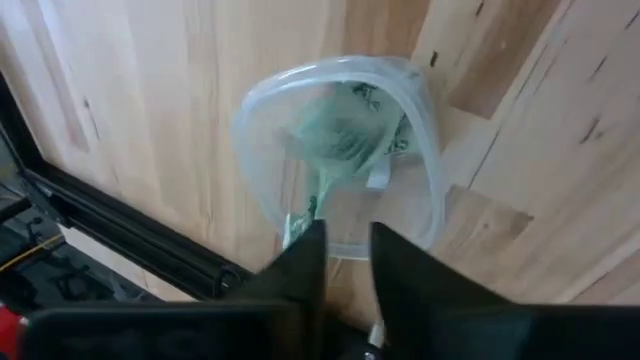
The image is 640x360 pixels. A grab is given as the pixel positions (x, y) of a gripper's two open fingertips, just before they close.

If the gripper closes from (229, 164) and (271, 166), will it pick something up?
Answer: Yes

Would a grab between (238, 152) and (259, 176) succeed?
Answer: No

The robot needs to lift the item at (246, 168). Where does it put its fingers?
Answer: [[234, 165], [266, 170]]

